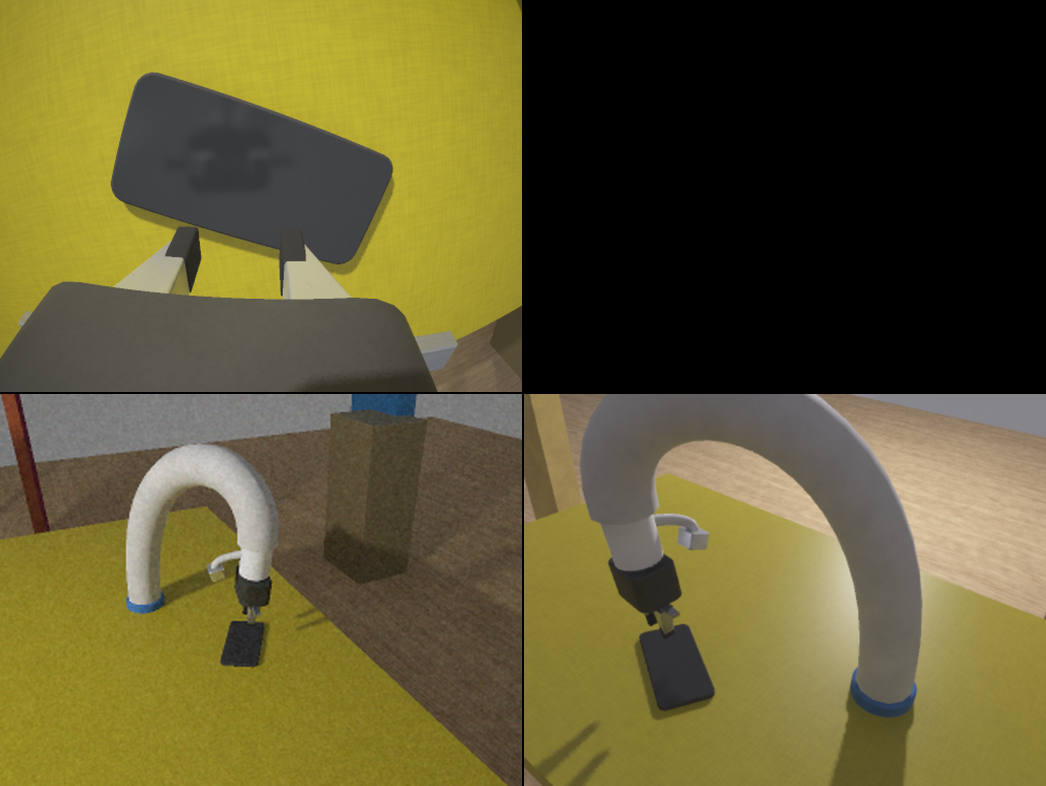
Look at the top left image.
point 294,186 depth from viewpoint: 17.5 cm.
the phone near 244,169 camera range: 16.9 cm.
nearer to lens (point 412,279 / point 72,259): Point 72,259.
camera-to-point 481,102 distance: 17.5 cm.
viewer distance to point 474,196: 19.8 cm.
